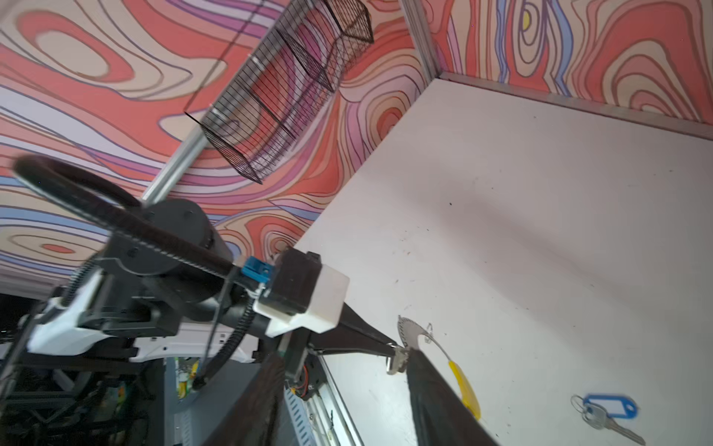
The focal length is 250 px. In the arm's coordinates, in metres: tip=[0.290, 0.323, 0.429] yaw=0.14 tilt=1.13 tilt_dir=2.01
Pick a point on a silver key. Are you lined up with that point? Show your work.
Silver key: pixel (595, 417)
Where the gripper would land, going straight down: (481, 385)
Offset right in the picture ≈ 0.125 m
Offset up in the picture ≈ -0.034 m
Picture right, in the arm's axes = (cos(yaw), sin(yaw)) = (cos(0.14), sin(0.14)) = (0.990, 0.140)
Picture up, in the arm's axes = (-sin(yaw), cos(yaw)) = (-0.140, 0.990)
Move = offset right × picture right + offset up × picture up = 0.125 × (0.990, 0.140) + (-0.034) × (-0.140, 0.990) = (0.129, -0.016) m
Goal = tip + move = (0.290, 0.323) + (0.129, -0.016) = (0.419, 0.307) m
Length of the move = √(0.129² + (-0.016)²) = 0.130 m
Lined up (within 0.02 m)? 0.130 ≥ 0.02, so no
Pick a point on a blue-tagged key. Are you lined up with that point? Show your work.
Blue-tagged key: pixel (620, 406)
Where the gripper would land, going straight down: (481, 385)
Offset right in the picture ≈ 0.153 m
Offset up in the picture ≈ -0.024 m
Picture right, in the arm's axes = (cos(yaw), sin(yaw)) = (cos(0.14), sin(0.14)) = (0.990, 0.140)
Picture up, in the arm's axes = (-sin(yaw), cos(yaw)) = (-0.140, 0.990)
Move = offset right × picture right + offset up × picture up = 0.153 × (0.990, 0.140) + (-0.024) × (-0.140, 0.990) = (0.155, -0.002) m
Goal = tip + move = (0.290, 0.323) + (0.155, -0.002) = (0.445, 0.321) m
Length of the move = √(0.155² + (-0.002)²) = 0.155 m
Lined up (within 0.02 m)? 0.155 ≥ 0.02, so no
